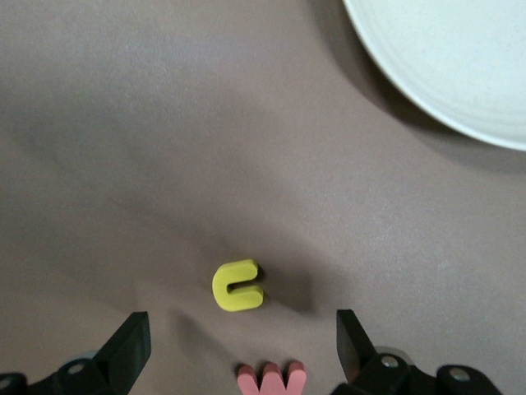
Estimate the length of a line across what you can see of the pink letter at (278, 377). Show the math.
Physical span ~ 3.7 cm
Edge pixels: (237, 377), (306, 377)
Apparent span = 306 - 237 = 69 px
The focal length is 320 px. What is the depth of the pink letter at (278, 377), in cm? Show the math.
Distance from the camera = focal length * physical span / apparent span = 320 * 3.7 / 69 = 17.2 cm
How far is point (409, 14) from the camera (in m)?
0.152
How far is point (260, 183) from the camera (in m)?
0.163
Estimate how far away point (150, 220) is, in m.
0.164
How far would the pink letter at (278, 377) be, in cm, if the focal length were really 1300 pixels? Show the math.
Distance from the camera = focal length * physical span / apparent span = 1300 * 3.7 / 69 = 69.7 cm
